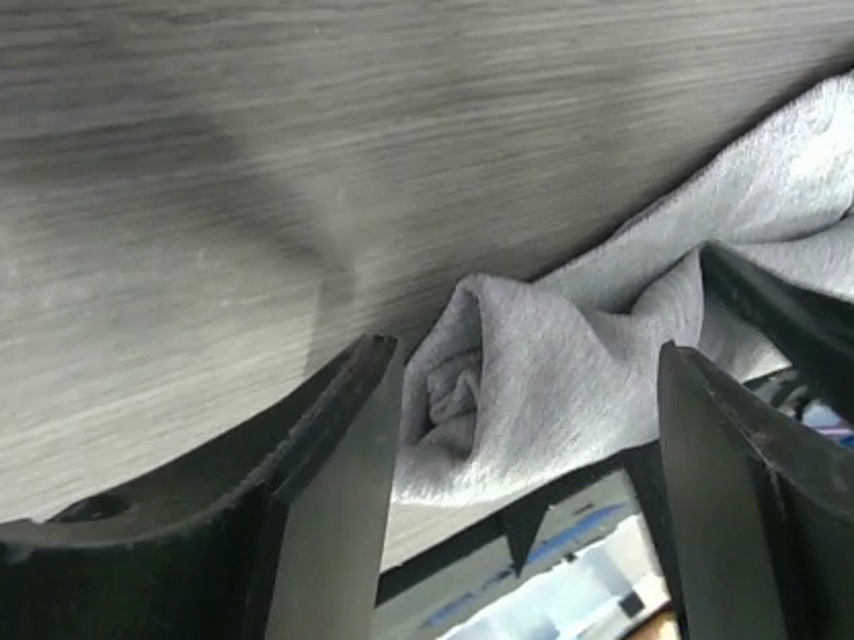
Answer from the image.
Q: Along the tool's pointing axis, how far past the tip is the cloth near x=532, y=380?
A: 0.4in.
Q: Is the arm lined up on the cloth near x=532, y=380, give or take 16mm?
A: No.
